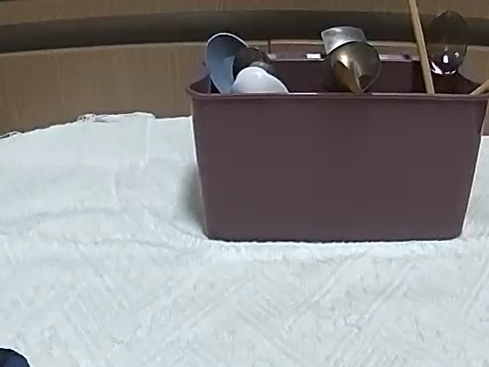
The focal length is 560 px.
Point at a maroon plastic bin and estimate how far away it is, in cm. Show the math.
Location: (309, 164)
Opposite edges: (195, 151), (478, 151)
Span in the image = 478 - 195 = 283 px
Physical span ~ 17.5 cm
Depth = focal length * physical span / span in the image = 560 * 17.5 / 283 = 34.6 cm
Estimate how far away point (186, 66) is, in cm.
48.7
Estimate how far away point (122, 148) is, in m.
0.48
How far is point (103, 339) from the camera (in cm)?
28.2
